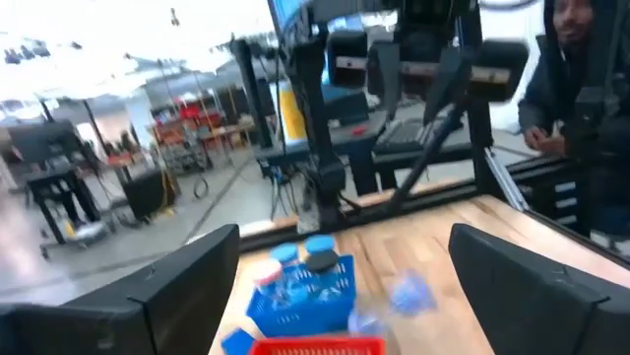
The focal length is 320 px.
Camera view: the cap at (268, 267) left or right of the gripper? Hmm, left.
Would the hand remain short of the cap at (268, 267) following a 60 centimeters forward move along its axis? Nope
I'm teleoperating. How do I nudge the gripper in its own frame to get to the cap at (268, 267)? The TCP reaches the cap at (268, 267) after a tool-frame translation of 8 centimeters left, 21 centimeters down and 28 centimeters forward.
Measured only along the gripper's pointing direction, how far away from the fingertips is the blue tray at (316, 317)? 24 centimeters.
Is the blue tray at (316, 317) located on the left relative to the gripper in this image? Yep
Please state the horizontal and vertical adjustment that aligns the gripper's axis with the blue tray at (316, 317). Move the gripper 1 centimeter left and 26 centimeters down.
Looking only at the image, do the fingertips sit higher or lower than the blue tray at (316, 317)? The fingertips are higher in the image.
